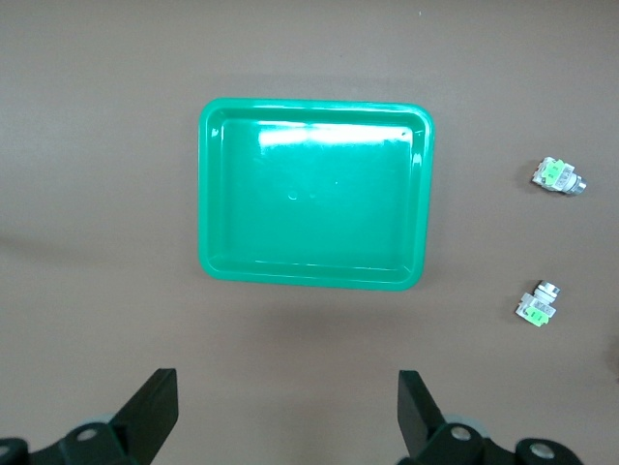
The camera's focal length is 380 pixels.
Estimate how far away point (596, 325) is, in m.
0.561
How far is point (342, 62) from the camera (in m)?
0.531
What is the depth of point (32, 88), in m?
0.568
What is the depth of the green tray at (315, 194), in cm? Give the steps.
True size ≈ 32.8 cm
Edges: (199, 189), (429, 198)
Apparent size = sqrt((429 - 199)^2 + (198 - 189)^2) = 230 px
Depth = focal length * true size / apparent size = 380 * 32.8 / 230 = 54.2 cm
